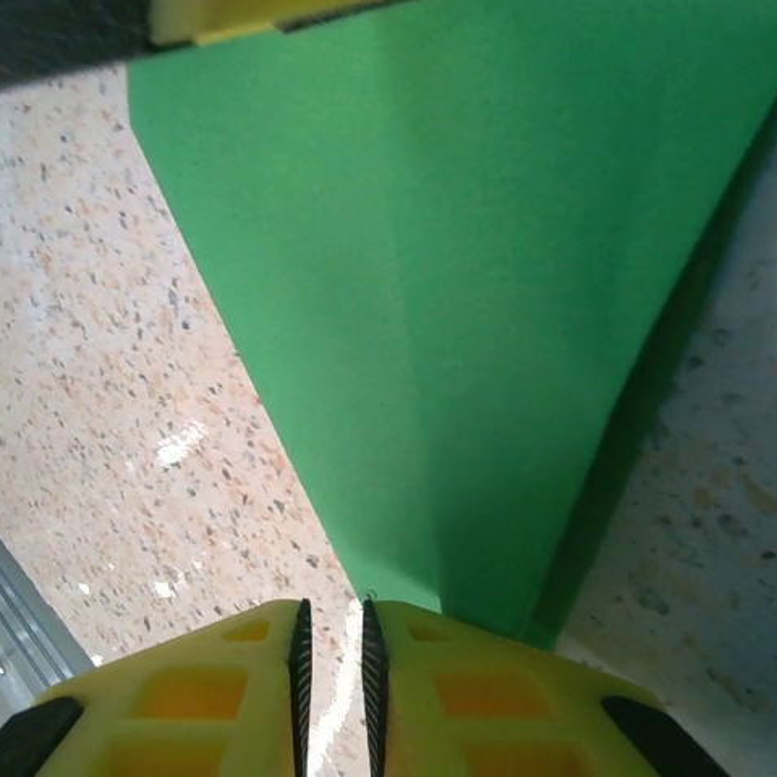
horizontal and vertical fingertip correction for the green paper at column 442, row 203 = right: 0.5 in and up: 2.3 in
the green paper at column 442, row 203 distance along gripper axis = 0.5 in
